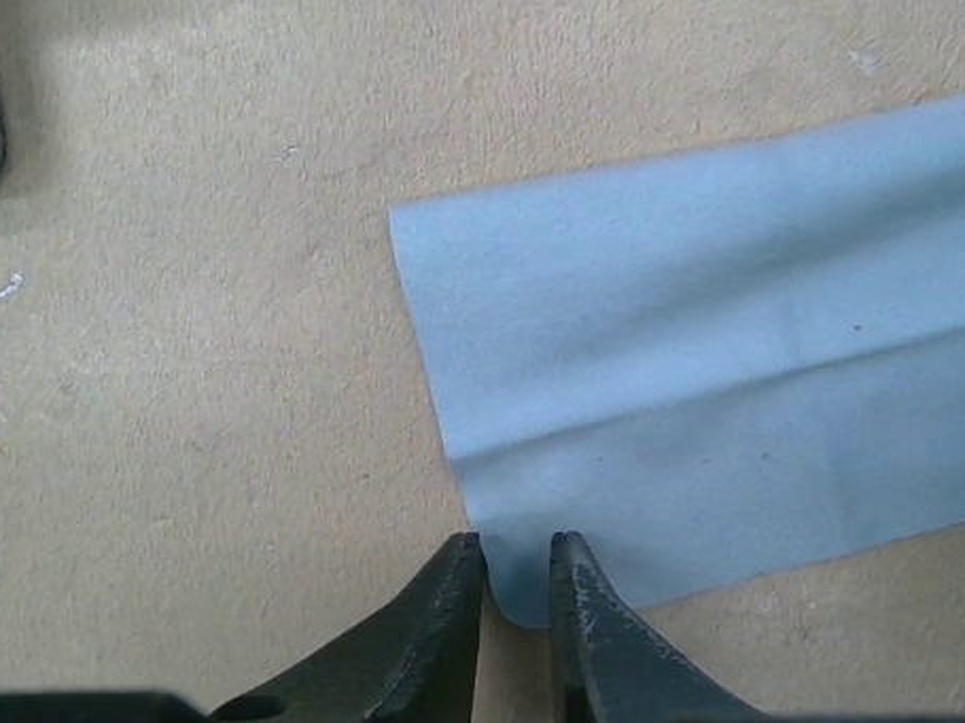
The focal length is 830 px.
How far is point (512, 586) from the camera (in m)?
0.153
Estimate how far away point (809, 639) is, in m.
0.156
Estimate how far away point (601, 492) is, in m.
0.151
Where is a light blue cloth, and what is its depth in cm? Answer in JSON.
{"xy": [743, 361], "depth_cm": 14.8}
